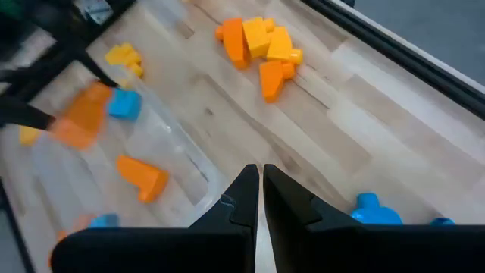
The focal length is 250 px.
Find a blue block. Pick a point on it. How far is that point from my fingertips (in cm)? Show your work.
Where the fingertips would meet: pixel (265, 176), depth ≈ 10.9 cm
Blue block: pixel (125, 103), depth ≈ 48.1 cm
Forward = object depth - fingertip depth = 48.1 - 10.9 = 37.2 cm
Right of the fingertips ≈ -23.8 cm
Down from the fingertips ≈ -7.9 cm
Straight-line distance = √(forward² + right² + down²) = √(37.2² + (-23.8)² + (-7.9)²) = 44.9 cm
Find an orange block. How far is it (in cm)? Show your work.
Location: (142, 174)
Opposite edges: (118, 172), (162, 189)
Size in pixels = √((162 - 118)² + (189 - 172)²) = 47 px
True size ≈ 8.5 cm
Distance = focal length × true size / size in pixels = 250 × 8.5 / 47 = 45.2 cm
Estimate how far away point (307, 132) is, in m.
0.403
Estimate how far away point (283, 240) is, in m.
0.076
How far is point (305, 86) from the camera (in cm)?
42.5
